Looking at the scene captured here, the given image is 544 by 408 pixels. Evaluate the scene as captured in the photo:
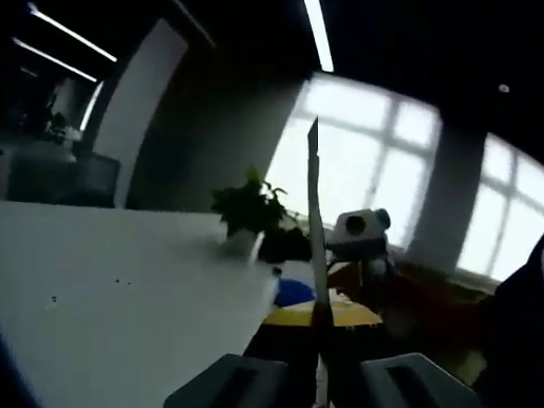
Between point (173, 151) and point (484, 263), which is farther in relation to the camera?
point (173, 151)

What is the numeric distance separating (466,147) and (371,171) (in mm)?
1271

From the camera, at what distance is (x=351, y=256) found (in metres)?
0.27

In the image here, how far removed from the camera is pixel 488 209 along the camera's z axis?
1651 mm

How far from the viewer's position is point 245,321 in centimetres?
49.6

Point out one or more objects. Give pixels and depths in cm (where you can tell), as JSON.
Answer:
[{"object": "sachet", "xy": [316, 210]}, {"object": "potted plant", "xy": [245, 210], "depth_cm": 96.4}]

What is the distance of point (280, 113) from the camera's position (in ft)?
8.19

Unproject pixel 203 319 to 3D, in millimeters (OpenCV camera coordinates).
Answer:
(-167, 258, 446)

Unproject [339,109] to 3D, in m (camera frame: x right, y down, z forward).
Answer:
(0.740, -1.094, 2.327)

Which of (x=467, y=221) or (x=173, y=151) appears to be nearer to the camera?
(x=467, y=221)

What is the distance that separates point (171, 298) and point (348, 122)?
94.47 inches

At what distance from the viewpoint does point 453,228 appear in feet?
5.94

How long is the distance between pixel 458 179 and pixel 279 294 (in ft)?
7.89

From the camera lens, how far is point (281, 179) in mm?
2440

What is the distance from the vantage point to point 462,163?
1.81 metres

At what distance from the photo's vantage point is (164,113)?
9.334 feet

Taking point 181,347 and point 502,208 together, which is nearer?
point 181,347

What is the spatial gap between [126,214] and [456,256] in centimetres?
286.6
